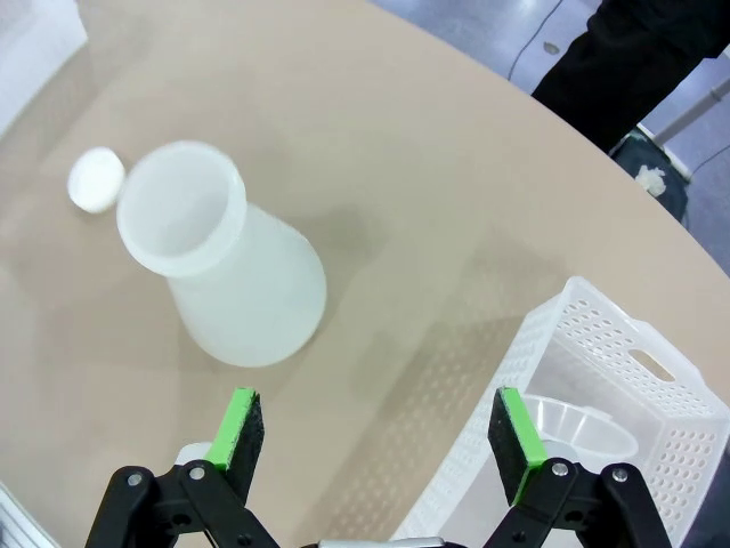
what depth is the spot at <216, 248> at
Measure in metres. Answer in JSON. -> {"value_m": 0.131}
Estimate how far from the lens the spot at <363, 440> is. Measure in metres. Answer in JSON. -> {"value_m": 0.279}
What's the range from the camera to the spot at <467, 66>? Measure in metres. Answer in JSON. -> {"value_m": 0.352}
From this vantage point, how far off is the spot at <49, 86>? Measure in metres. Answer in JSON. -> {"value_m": 0.315}
